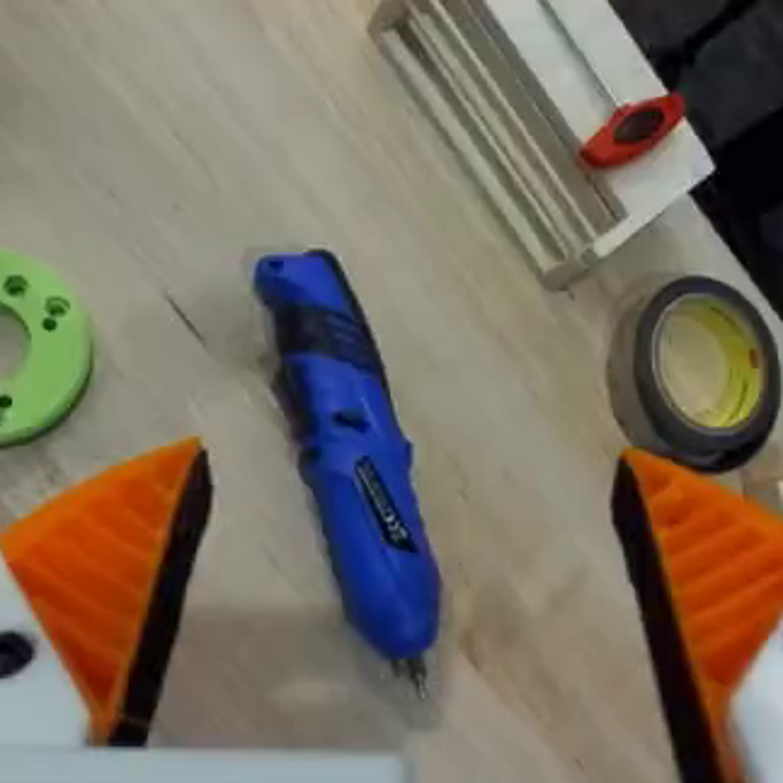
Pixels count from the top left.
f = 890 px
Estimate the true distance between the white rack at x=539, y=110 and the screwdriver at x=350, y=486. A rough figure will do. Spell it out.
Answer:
nine inches
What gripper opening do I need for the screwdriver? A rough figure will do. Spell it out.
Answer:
two inches
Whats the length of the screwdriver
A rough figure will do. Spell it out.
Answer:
nine inches
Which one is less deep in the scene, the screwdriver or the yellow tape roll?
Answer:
the screwdriver
